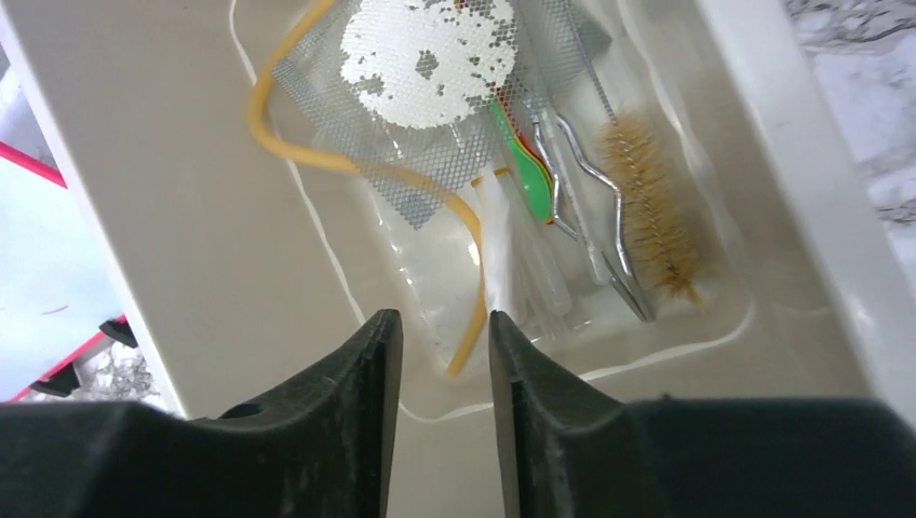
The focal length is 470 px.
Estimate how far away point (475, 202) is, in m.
0.26
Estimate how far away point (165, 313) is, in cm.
17.6
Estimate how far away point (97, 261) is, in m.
0.31
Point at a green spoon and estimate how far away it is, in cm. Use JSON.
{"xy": [536, 186], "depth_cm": 23.7}
